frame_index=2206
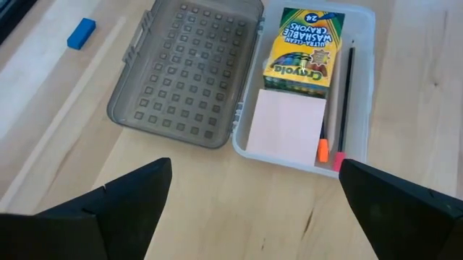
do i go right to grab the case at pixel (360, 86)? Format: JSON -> {"estimate": true}
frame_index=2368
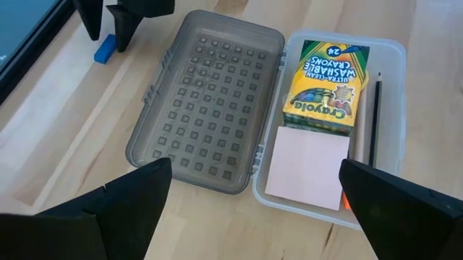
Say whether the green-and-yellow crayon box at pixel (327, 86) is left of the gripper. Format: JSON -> {"estimate": false}
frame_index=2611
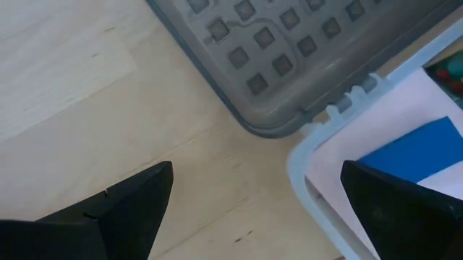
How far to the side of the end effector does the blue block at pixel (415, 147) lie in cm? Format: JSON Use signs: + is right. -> {"right_cm": 7.8}
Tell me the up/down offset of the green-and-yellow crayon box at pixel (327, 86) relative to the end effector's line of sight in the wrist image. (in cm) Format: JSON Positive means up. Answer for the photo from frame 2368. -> {"up_cm": 1.6}
